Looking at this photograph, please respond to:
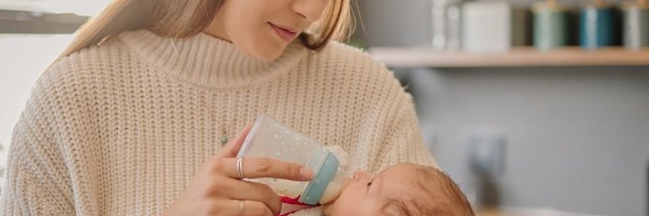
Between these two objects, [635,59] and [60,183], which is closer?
[60,183]

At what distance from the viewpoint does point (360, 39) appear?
4003mm

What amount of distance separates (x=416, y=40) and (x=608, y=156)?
942 millimetres

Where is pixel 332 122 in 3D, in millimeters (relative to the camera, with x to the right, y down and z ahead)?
(13, 23, 1383)

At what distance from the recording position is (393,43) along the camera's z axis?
3.88m

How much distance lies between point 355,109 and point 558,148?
7.60ft

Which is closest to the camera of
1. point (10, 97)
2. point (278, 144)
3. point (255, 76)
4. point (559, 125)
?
point (278, 144)

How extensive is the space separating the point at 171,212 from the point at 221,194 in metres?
0.08

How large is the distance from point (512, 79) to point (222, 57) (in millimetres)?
2463

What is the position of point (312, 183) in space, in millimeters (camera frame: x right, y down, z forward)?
(-16, 102, 1169)

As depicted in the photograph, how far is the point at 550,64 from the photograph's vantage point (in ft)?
11.3

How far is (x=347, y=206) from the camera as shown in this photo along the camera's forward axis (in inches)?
47.2

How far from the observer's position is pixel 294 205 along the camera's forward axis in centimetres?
124

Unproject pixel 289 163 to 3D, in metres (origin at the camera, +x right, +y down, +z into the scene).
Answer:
(-0.04, 0.07, 1.08)

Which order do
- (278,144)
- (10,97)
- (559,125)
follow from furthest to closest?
(559,125) > (10,97) > (278,144)

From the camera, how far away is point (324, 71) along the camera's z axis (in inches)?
55.7

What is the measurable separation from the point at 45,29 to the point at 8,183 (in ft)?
6.17

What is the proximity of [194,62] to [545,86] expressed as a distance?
246 cm

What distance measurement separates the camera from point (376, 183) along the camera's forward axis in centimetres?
121

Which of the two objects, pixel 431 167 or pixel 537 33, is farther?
pixel 537 33

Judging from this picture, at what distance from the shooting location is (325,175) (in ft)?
3.83

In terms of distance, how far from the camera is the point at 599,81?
3.42m

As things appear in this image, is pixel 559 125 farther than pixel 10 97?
Yes
